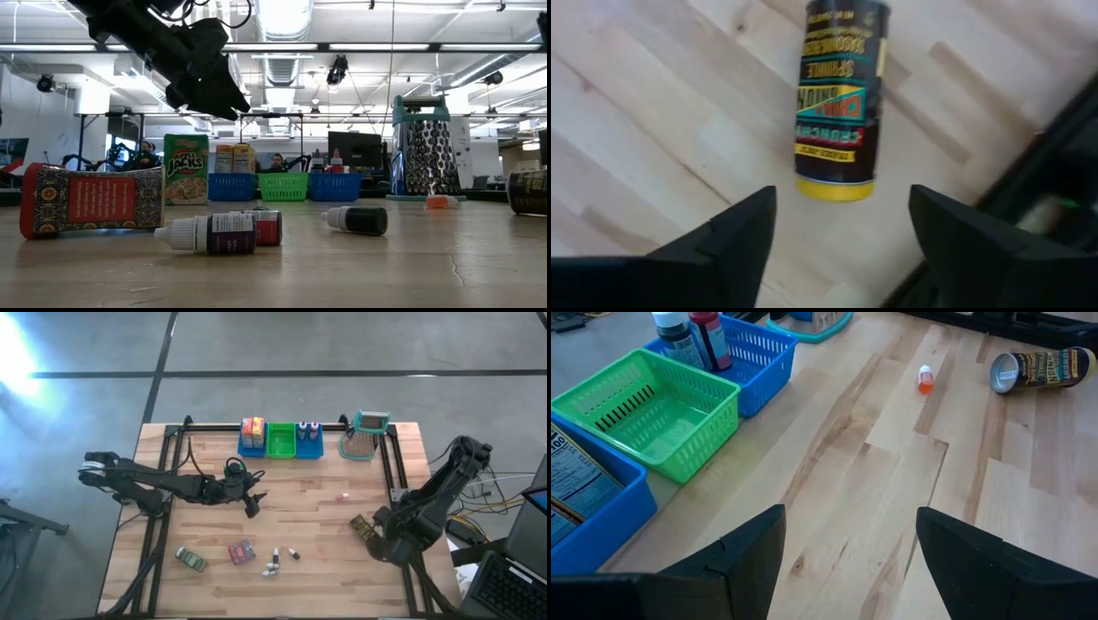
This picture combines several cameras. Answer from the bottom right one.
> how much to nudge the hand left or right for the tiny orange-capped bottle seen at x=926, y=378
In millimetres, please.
118 right
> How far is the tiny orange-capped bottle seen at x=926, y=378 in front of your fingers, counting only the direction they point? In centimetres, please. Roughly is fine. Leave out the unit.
28
